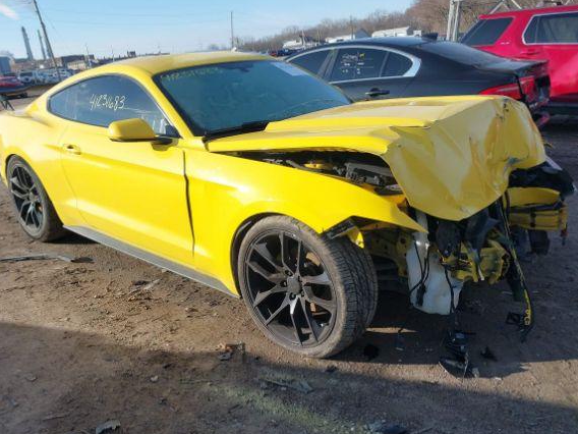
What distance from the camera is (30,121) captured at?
4510 mm

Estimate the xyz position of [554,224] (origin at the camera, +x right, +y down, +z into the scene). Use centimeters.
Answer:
(161, 5, 316)

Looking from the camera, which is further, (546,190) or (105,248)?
(105,248)

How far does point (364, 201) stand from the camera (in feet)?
7.85

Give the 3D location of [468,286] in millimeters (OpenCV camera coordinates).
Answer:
(1144, 444, 3307)

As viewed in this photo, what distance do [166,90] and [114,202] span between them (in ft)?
2.93

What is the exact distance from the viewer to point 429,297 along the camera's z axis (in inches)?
104

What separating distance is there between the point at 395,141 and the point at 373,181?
29 centimetres

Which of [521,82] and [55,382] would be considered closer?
[55,382]

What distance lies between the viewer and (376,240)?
2840 mm

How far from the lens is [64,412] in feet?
8.42

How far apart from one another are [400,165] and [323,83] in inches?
83.9

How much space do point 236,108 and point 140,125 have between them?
2.29 feet

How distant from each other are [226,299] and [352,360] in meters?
1.13

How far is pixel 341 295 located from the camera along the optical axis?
260 centimetres

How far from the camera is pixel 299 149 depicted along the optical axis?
266 cm

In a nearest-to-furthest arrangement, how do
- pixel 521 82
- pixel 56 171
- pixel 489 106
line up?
pixel 489 106
pixel 56 171
pixel 521 82

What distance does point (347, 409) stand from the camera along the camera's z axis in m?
2.48

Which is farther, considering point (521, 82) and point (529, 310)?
point (521, 82)

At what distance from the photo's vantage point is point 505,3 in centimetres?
1812

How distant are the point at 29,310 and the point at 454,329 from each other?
9.44ft

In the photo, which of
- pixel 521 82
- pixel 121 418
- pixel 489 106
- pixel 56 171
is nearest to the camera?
pixel 121 418

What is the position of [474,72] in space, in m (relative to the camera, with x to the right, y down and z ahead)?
(2.01, -1.56, 5.61)
